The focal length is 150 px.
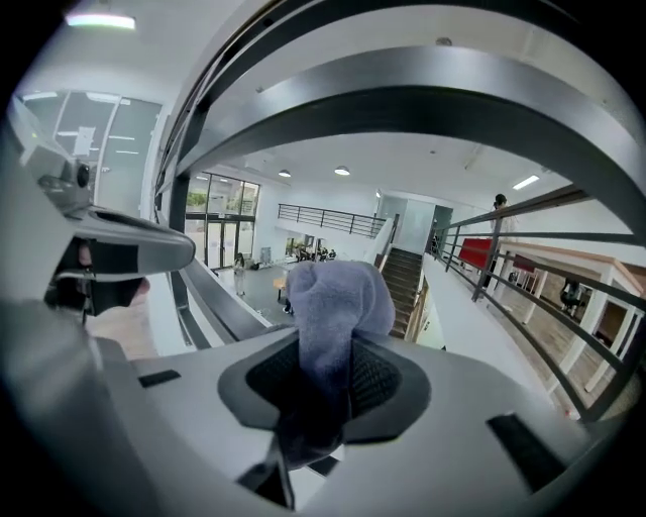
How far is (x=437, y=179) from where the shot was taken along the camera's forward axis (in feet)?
14.51

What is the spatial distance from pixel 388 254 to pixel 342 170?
11.251 feet

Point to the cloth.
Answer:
[338, 302]

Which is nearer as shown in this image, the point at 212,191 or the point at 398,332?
the point at 398,332

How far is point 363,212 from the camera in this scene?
21.178ft

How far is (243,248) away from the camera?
25.528 ft

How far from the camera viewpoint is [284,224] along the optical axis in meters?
8.50

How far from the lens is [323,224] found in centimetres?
732.6

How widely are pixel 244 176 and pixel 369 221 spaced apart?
20.605 ft

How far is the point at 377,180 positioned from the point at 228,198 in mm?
6727

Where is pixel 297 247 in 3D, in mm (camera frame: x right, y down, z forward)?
(-2071, -476, 11601)

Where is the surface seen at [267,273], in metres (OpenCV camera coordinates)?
(-3.082, 1.048, 8.041)

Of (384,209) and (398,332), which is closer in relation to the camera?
(398,332)

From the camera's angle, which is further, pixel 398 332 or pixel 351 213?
pixel 351 213

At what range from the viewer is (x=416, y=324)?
9.717 feet

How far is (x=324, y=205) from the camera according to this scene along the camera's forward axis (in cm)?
730.0

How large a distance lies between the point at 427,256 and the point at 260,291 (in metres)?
6.44

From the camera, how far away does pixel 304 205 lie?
25.850 feet
